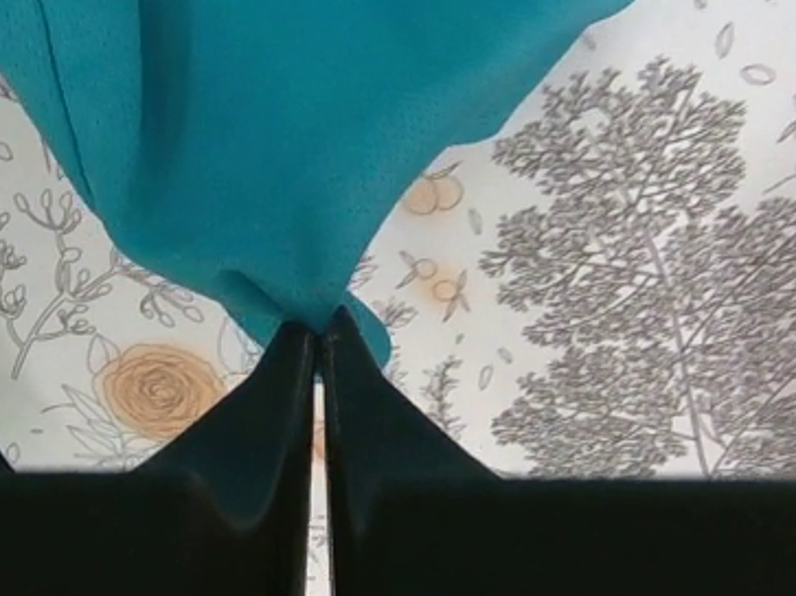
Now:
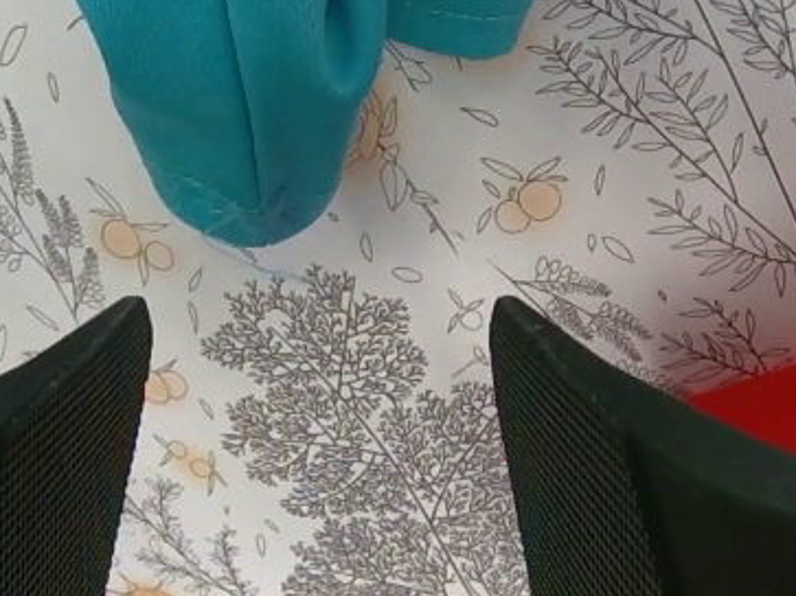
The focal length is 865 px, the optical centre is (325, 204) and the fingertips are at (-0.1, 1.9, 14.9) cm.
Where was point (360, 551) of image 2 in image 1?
[594, 382]
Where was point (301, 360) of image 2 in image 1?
[605, 168]
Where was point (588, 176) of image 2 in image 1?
out of view
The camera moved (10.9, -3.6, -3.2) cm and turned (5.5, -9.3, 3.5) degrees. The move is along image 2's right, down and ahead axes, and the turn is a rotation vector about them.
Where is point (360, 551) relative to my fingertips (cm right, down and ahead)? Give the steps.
In image 1: (594, 382)
Lens distortion: small
With the camera's turn undone = (594, 382) rotated by (-5.5, 9.3, -3.5) degrees = (781, 463)
Disparity in x = 781 - 360 = 421 px
Pixels from centre = 781 - 325 = 456 px
Depth = (focal length * move right - pixels from centre * move ahead) / disparity = (865 * 10.9 - 456 * (-3.2)) / 421 = (9428.5 - (-1459.2)) / 421 = 10887.7 / 421 = 25.9 cm
Right of the camera = (x - centre x) * depth / focal length = (360 - 325) * 25.9 / 865 = 1.0 cm
Down from the camera = (y - centre y) * depth / focal length = (551 - 204) * 25.9 / 865 = 10.4 cm
Offset = (right, down, depth) - fingertips = (1.0, 10.4, 25.9) - (-0.1, 1.9, 14.9) = (1.1, 8.5, 11.0) cm
Would closing now pinch that exact spot? no
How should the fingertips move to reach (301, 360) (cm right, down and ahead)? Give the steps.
In image 1: (605, 168)
Lens distortion: small
With the camera's turn undone = (605, 168) rotated by (-5.5, 9.3, -3.5) degrees = (770, 229)
Disparity in x = 770 - 301 = 469 px
Pixels from centre = 770 - 325 = 445 px
Depth = (focal length * move right - pixels from centre * move ahead) / disparity = (865 * 10.9 - 445 * (-3.2)) / 469 = (9428.5 - (-1424)) / 469 = 10852.5 / 469 = 23.1 cm
Right of the camera = (x - centre x) * depth / focal length = (301 - 325) * 23.1 / 865 = -0.6 cm
Down from the camera = (y - centre y) * depth / focal length = (360 - 204) * 23.1 / 865 = 4.2 cm
Offset = (right, down, depth) - fingertips = (-0.6, 4.2, 23.1) - (-0.1, 1.9, 14.9) = (-0.5, 2.3, 8.2) cm
Would closing now pinch that exact spot? no
